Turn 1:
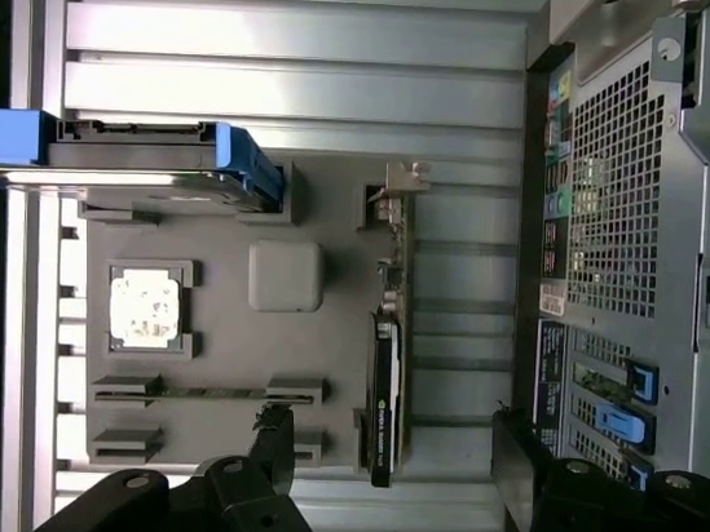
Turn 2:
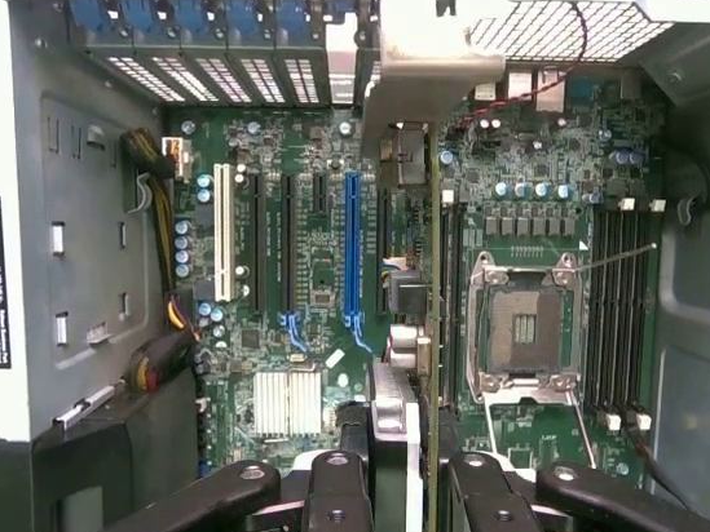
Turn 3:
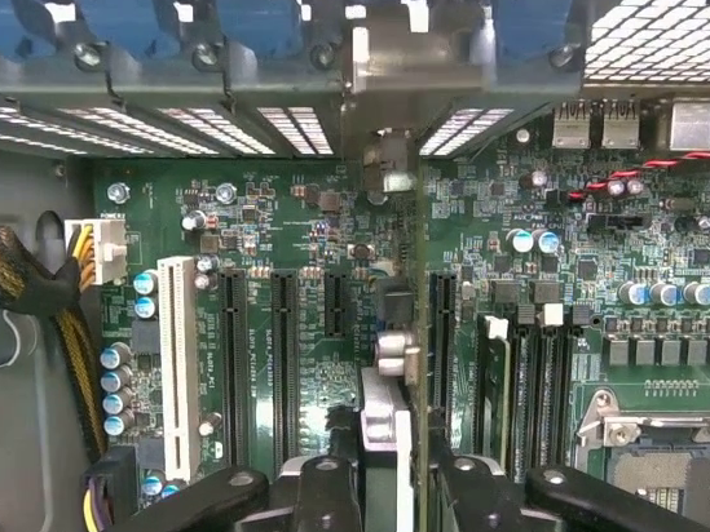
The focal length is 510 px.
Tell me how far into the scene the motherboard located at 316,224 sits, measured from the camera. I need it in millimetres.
200 mm
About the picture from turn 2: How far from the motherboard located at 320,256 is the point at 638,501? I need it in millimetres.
261 mm
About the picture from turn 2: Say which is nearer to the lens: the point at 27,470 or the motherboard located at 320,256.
The point at 27,470
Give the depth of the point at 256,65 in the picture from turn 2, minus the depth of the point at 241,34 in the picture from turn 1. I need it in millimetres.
-100 mm
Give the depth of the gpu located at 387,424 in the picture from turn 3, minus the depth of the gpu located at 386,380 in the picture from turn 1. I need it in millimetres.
-139 mm
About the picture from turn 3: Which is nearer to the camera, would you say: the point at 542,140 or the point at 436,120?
The point at 436,120
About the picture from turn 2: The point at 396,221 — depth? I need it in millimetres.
333 mm
